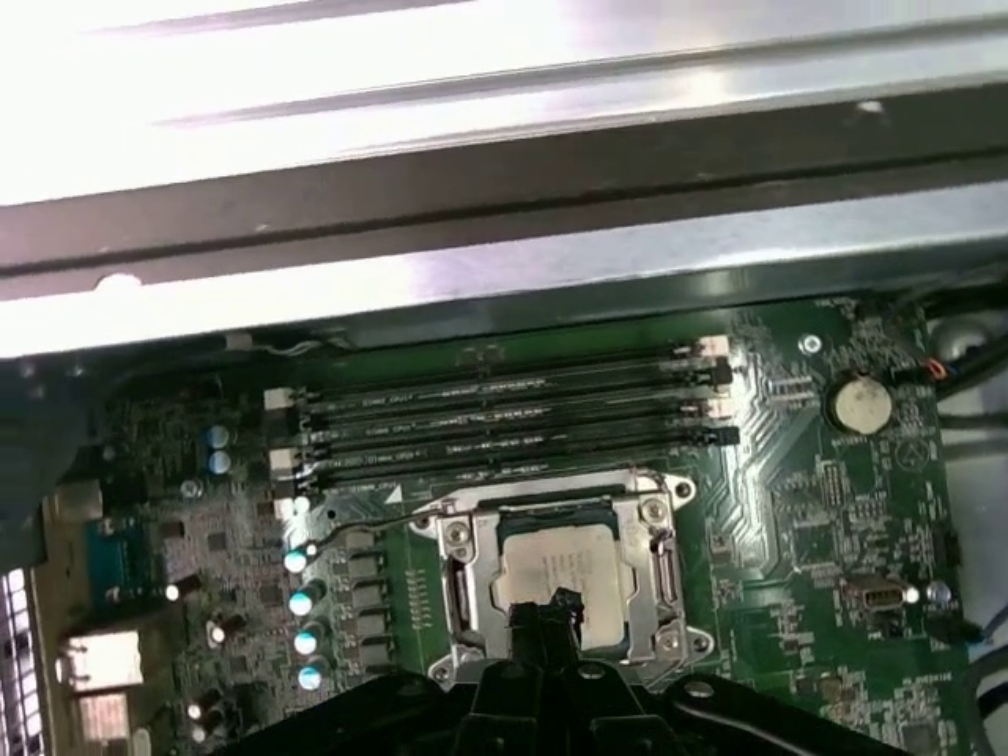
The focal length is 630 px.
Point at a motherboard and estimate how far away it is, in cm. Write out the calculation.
Location: (334, 512)
Edges: (82, 526), (950, 526)
Size in the image = 950 - 82 = 868 px
True size ≈ 31.1 cm
Distance from the camera = focal length · true size / size in the image = 630 · 31.1 / 868 = 22.6 cm
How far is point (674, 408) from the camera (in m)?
0.223
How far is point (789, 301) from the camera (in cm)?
22.7
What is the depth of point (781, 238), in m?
0.076
